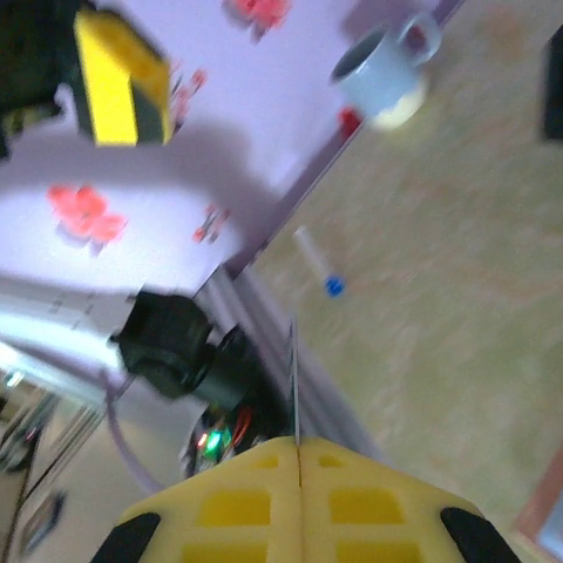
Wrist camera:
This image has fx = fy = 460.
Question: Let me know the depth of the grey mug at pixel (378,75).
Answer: 52.2cm, roughly.

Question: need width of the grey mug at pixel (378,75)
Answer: About 12.9cm.

